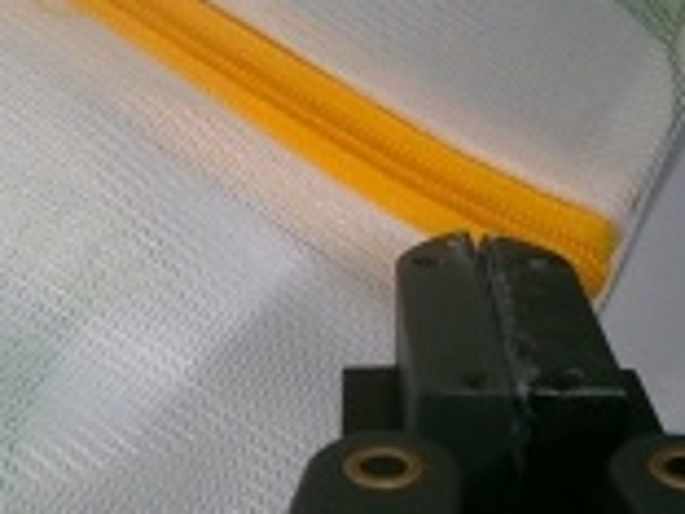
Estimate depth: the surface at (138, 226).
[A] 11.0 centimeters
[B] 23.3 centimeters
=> [A]
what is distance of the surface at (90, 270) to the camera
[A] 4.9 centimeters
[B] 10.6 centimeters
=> [B]
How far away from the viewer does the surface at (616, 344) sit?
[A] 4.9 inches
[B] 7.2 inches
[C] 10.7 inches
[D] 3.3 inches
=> [A]
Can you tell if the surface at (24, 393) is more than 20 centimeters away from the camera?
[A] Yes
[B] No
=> [B]
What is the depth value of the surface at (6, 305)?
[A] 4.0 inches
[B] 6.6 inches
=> [A]
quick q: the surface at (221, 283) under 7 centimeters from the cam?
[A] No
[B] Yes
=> [A]
